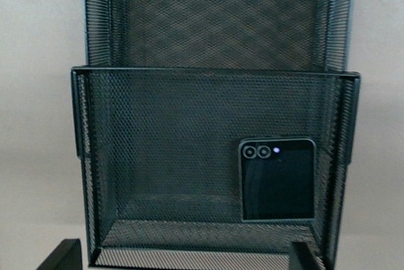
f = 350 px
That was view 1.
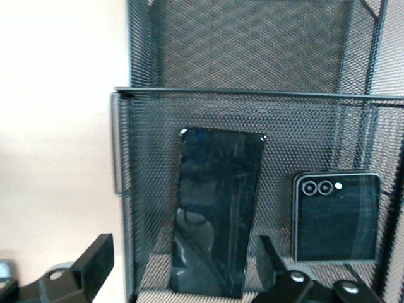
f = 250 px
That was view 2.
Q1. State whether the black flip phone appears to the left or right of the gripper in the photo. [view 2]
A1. right

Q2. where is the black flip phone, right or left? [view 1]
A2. right

